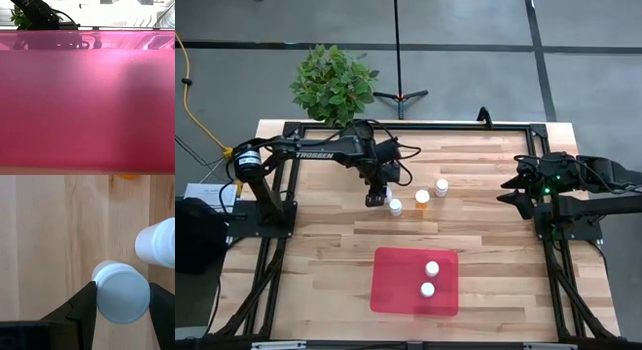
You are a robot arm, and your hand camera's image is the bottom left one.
1. delta depth the surface at 36,287 vs the white pill bottle near 121,294?
0.073 m
2. So how far away from us is the surface at 169,283 in this picture?
0.163 m
3. Say how far the white pill bottle near 121,294 is from the surface at 10,287.
0.122 m
4. From this vantage point, how far off is the surface at 81,310?
0.070 m
5. Is the camera more than 0.07 m away from the surface at 22,224? Return a boolean.
True
